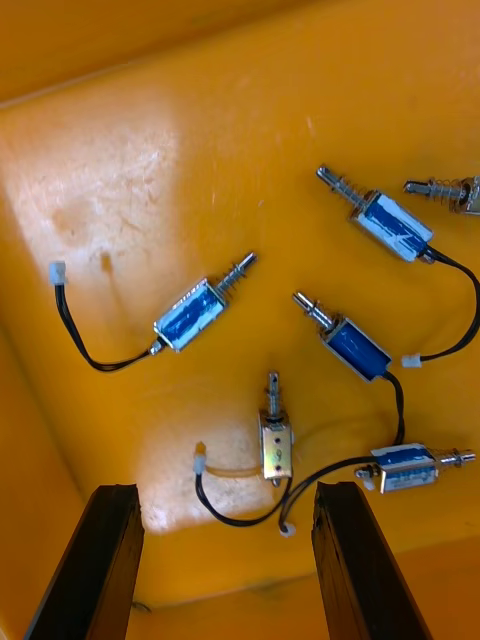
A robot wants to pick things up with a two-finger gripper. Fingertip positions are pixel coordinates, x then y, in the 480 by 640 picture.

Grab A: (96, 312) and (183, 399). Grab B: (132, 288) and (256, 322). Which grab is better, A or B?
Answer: B

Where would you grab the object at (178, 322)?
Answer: [[181, 262], [239, 326]]

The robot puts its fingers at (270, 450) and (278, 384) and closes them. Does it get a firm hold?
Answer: No

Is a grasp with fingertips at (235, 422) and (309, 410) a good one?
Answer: Yes

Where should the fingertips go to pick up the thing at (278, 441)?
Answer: [[237, 419], [311, 417]]

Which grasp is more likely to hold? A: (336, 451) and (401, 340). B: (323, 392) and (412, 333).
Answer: B

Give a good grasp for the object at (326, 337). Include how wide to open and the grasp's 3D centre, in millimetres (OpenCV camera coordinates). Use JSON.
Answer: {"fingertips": [[329, 383], [398, 329]], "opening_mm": 40, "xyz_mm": [62, 22, 182]}

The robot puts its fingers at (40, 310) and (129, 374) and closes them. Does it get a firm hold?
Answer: No

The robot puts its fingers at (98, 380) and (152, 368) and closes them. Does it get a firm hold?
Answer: No

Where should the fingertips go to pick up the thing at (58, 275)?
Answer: [[48, 323], [103, 310]]

